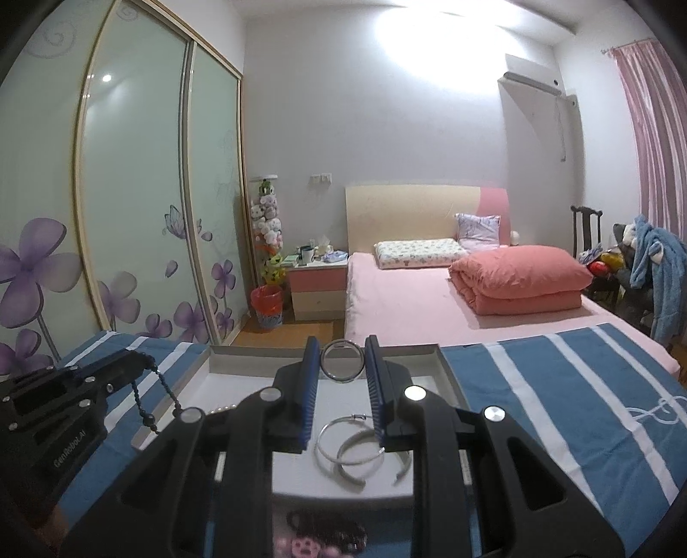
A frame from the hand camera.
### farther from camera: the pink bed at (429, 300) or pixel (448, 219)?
pixel (448, 219)

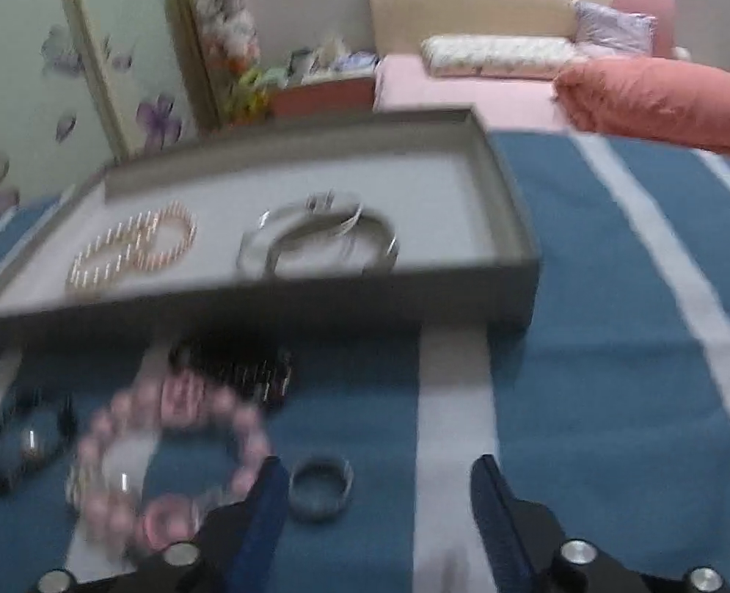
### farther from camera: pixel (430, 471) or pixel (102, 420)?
pixel (102, 420)

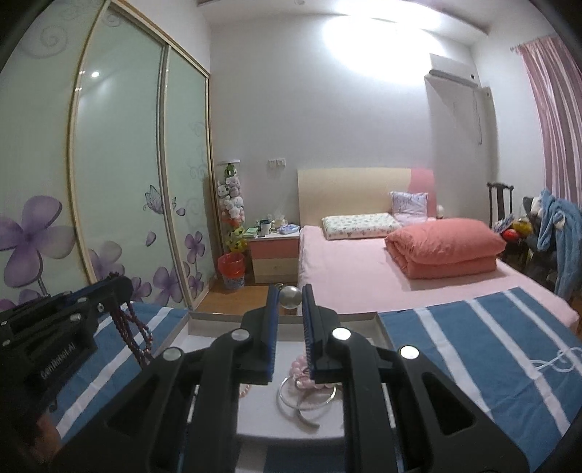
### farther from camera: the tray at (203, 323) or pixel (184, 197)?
pixel (184, 197)

